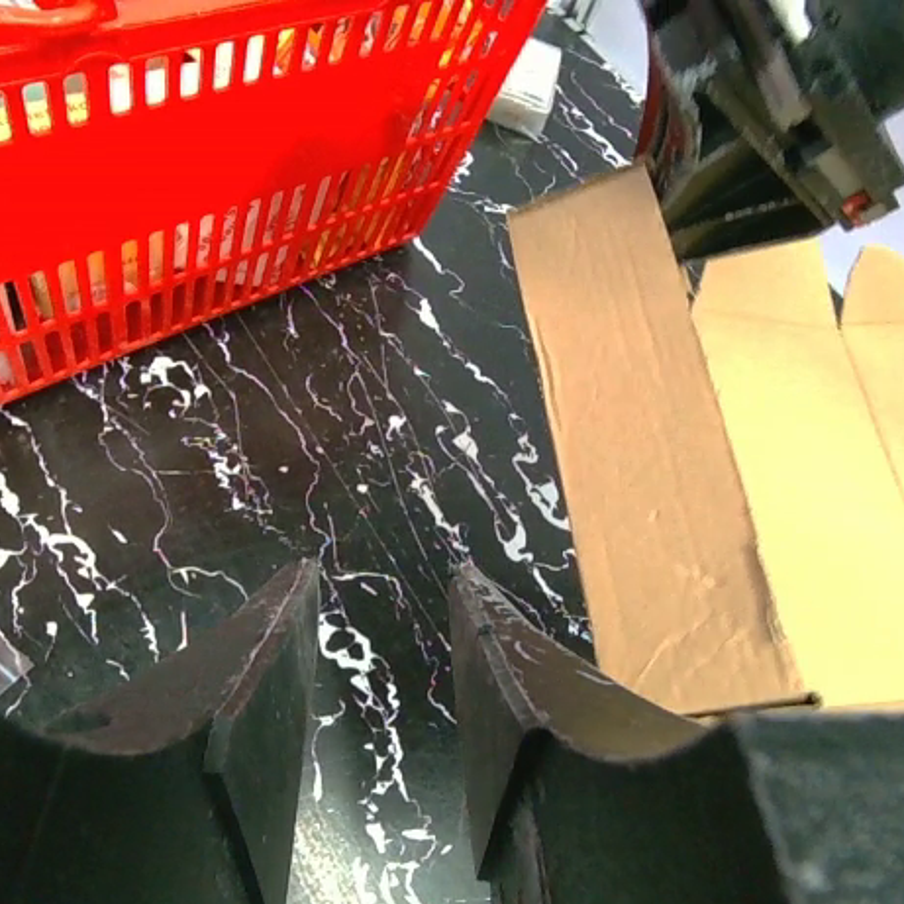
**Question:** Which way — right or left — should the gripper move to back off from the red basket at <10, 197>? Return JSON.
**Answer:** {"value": "right"}

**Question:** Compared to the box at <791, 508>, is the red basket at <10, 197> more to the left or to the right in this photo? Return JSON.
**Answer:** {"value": "left"}

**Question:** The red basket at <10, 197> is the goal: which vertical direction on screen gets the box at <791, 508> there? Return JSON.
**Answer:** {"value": "up"}

